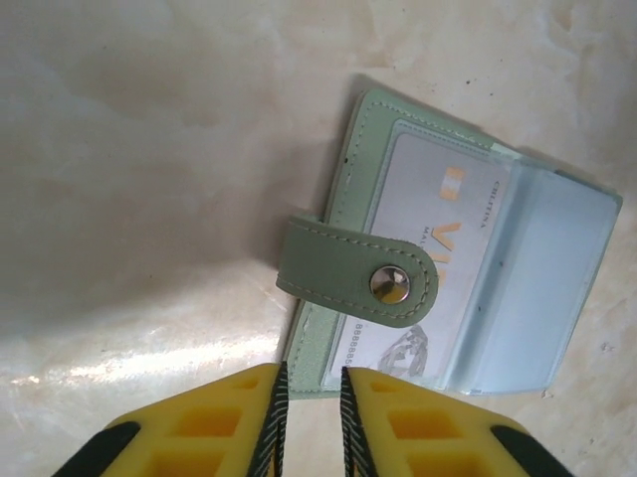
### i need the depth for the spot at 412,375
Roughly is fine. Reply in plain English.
From where the picture was taken, the spot at 412,375 is about 0.15m away.

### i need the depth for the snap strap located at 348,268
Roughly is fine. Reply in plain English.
From where the picture was taken, the snap strap located at 348,268 is about 0.10m away.

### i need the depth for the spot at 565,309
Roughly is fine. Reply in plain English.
From where the picture was taken, the spot at 565,309 is about 0.19m away.

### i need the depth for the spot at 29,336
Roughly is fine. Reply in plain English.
From where the picture was taken, the spot at 29,336 is about 0.10m away.

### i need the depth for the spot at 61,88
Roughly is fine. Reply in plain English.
From where the picture was taken, the spot at 61,88 is about 0.09m away.

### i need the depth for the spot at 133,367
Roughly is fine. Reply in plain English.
From where the picture was taken, the spot at 133,367 is about 0.11m away.

